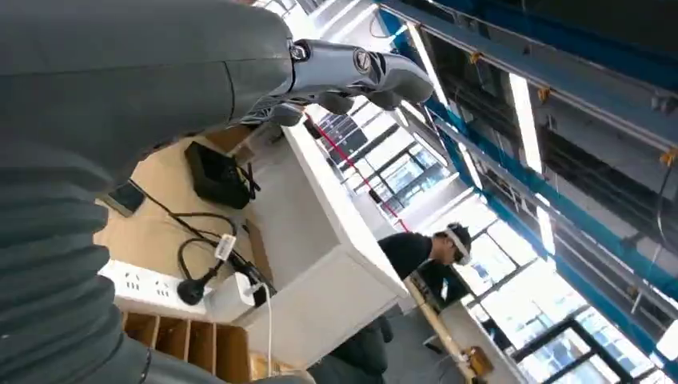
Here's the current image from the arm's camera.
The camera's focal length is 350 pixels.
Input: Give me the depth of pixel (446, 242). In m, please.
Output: The depth of pixel (446, 242) is 1.97m.
